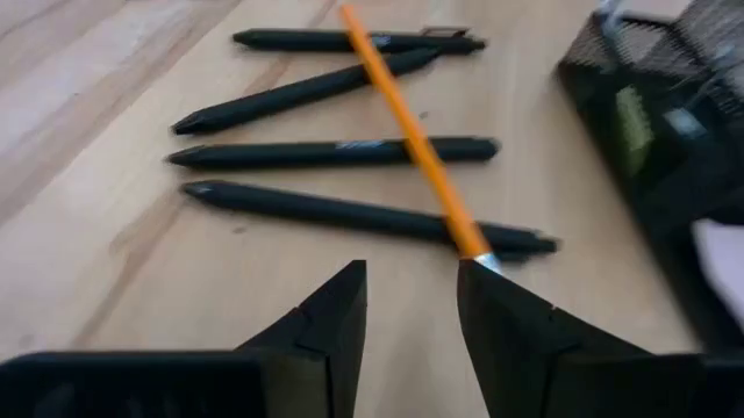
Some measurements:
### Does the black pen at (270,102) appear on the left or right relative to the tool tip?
left

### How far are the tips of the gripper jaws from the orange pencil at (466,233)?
around 3.3cm

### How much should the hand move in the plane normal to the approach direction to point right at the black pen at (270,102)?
left by 5.6cm / up by 4.2cm

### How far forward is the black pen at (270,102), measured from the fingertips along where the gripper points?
around 7.5cm

